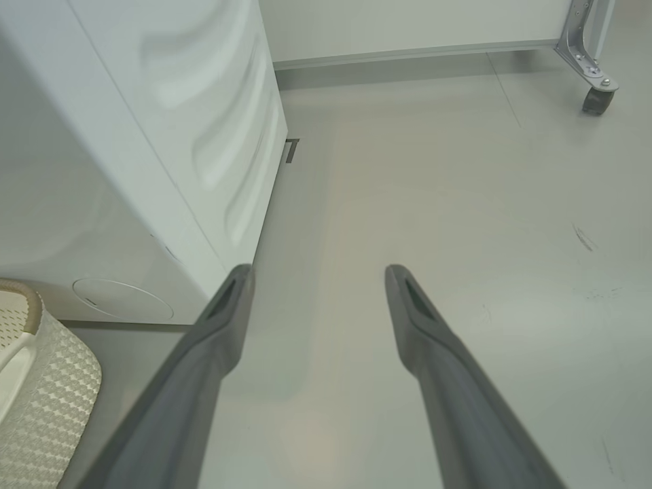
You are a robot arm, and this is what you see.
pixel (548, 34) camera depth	74 cm
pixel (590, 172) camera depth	56 cm
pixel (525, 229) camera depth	49 cm
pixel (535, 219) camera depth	50 cm
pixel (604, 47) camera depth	87 cm
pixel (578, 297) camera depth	41 cm
